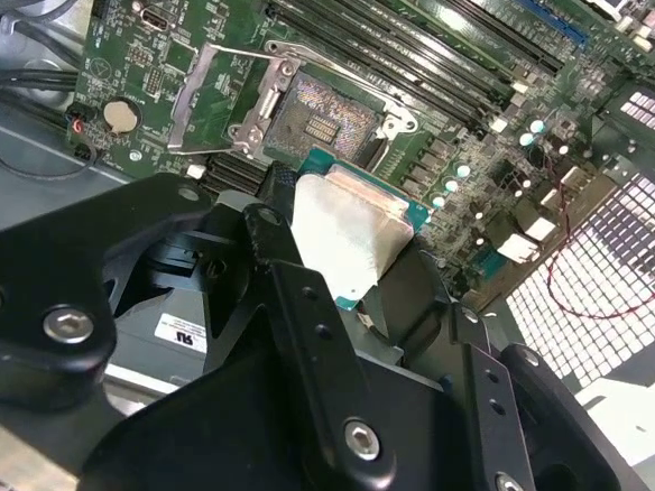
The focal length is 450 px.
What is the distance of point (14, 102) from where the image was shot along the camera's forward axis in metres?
0.28

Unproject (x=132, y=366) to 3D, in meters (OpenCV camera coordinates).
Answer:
(-0.084, 0.052, 0.189)

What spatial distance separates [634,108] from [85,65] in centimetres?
31.4

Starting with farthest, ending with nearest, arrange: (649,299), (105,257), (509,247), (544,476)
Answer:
(509,247) → (649,299) → (544,476) → (105,257)

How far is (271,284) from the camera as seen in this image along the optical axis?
85 mm

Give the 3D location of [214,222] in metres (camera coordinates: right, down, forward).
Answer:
(-0.027, -0.006, 0.107)

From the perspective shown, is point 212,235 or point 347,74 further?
point 347,74

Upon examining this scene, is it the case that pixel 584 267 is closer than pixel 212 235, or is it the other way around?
pixel 212 235

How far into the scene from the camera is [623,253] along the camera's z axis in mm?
242

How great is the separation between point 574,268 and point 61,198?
0.30 m

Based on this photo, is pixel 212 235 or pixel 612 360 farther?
pixel 612 360

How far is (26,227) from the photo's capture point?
0.231 feet

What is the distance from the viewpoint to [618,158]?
0.26 meters

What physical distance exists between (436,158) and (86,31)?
225 millimetres

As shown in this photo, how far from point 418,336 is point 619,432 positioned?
0.52 m

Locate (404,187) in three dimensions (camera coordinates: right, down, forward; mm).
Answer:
(50, -38, 293)

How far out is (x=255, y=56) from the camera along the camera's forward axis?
250 millimetres

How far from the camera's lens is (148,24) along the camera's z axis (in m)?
0.23

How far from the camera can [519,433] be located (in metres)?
0.08

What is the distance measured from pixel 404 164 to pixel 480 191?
0.187 ft

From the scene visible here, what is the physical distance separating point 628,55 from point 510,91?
6.4 centimetres

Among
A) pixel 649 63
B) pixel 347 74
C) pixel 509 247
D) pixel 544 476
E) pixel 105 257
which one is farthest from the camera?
pixel 509 247

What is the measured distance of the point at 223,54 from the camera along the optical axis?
252 millimetres
